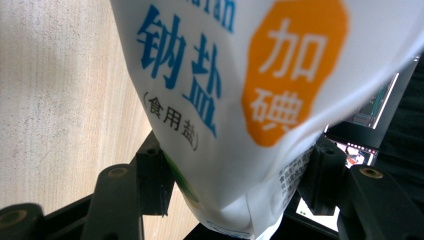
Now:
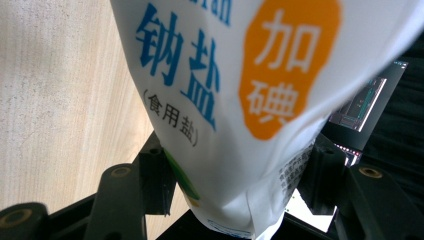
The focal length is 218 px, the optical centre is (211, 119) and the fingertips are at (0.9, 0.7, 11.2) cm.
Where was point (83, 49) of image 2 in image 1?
[94, 66]
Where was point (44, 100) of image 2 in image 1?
[59, 119]
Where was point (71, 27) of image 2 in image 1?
[82, 46]
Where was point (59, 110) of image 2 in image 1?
[73, 127]
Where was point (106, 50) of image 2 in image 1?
[116, 65]
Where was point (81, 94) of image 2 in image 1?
[94, 111]
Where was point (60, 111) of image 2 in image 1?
[74, 128]
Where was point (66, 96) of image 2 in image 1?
[80, 113]
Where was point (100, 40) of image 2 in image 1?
[110, 56]
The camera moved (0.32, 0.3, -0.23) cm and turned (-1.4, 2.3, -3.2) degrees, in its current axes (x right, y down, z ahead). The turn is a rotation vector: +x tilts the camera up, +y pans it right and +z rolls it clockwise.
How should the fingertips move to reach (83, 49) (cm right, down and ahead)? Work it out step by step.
Match in image 1: (94, 66)
Lens distortion: small
With the camera's turn undone = (94, 66) rotated by (1.4, -2.3, 3.2) degrees = (85, 52)
Shift in y = 52 - 49 = 3 px, too small to triangulate
Depth by eye: about 16.1 cm
Right of the camera = (x - centre x) * depth / focal length = (83 - 211) * 16.1 / 218 = -9.5 cm
Down from the camera = (y - centre y) * depth / focal length = (49 - 119) * 16.1 / 218 = -5.2 cm
From the fingertips = (right, down, depth) - fingertips = (-9.5, -5.2, 16.1) - (0.9, 0.7, 11.2) = (-10.4, -5.9, 4.9) cm
Is that point where the fingertips would close? no
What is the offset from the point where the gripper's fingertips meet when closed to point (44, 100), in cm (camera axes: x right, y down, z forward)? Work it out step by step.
Match in image 1: (59, 119)
Lens distortion: small
With the camera's turn undone = (59, 119) rotated by (1.4, -2.3, 3.2) degrees = (46, 105)
Shift in y = 105 - 100 = 5 px, too small to triangulate
Depth by eye: about 15.0 cm
Right of the camera = (x - centre x) * depth / focal length = (44 - 211) * 15.0 / 218 = -11.5 cm
Down from the camera = (y - centre y) * depth / focal length = (100 - 119) * 15.0 / 218 = -1.3 cm
From the fingertips = (right, down, depth) - fingertips = (-11.5, -1.3, 15.0) - (0.9, 0.7, 11.2) = (-12.4, -2.0, 3.8) cm
Is that point where the fingertips would close? no
